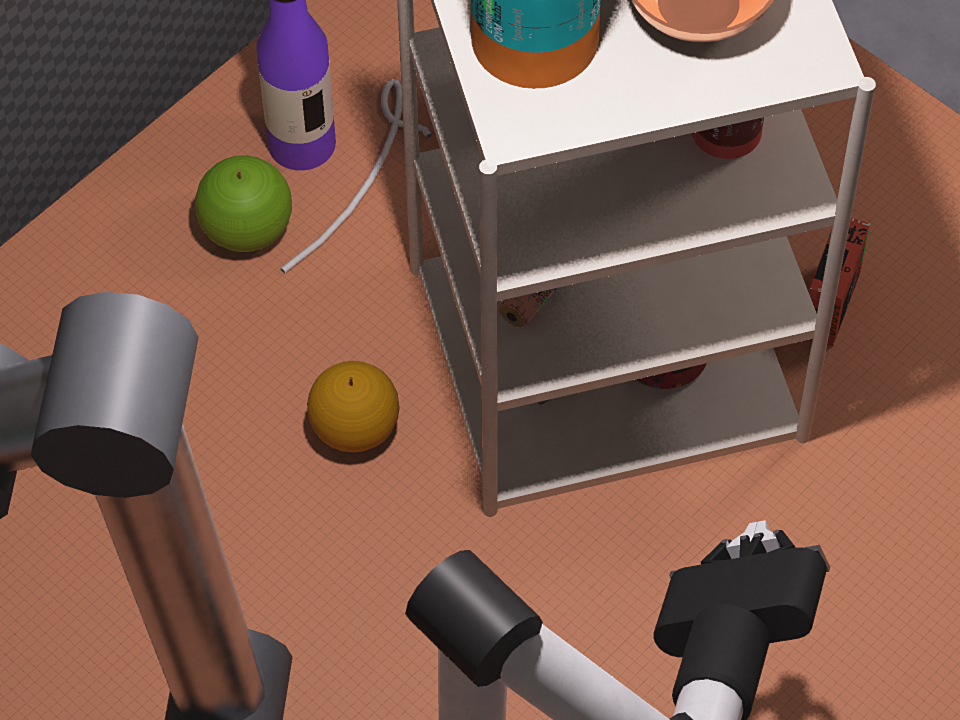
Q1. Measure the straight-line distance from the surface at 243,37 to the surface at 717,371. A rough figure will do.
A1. 2 ft

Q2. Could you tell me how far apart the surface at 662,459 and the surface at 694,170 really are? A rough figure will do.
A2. 1 ft

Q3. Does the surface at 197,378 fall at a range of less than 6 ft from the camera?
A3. Nope

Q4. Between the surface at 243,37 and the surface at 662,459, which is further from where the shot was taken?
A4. The surface at 243,37

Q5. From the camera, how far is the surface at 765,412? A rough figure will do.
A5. 8 ft

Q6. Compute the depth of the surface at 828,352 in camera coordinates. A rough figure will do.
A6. 8 ft

